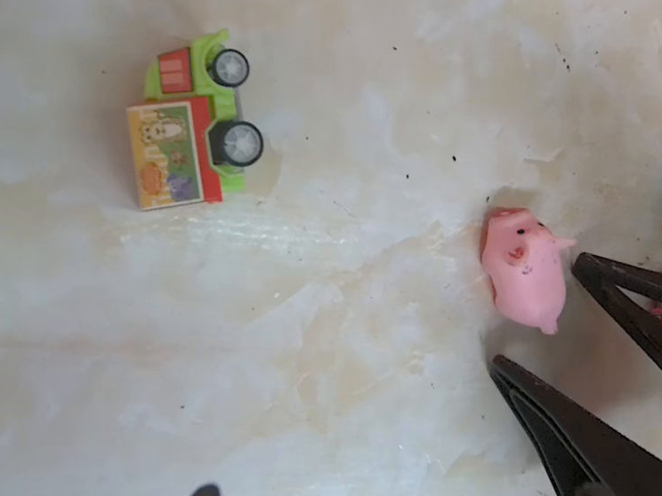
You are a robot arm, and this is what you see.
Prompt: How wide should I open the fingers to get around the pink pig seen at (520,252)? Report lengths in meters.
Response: 0.035 m.

